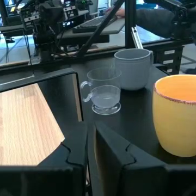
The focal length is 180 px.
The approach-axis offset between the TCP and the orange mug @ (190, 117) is 4.0 in.
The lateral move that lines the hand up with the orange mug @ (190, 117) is 5.3 in to the right.
